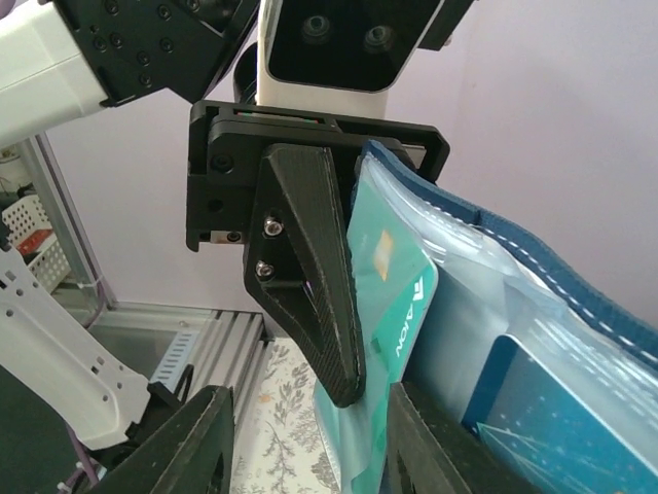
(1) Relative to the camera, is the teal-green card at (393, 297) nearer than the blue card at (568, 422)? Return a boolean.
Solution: false
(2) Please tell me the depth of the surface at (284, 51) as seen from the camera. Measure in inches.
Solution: I'd say 5.2 in.
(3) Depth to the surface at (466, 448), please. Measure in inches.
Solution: Estimated at 2.5 in.
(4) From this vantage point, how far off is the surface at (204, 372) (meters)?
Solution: 0.642 m.
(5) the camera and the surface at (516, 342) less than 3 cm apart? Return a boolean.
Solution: false
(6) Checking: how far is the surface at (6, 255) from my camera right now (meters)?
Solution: Roughly 0.333 m.
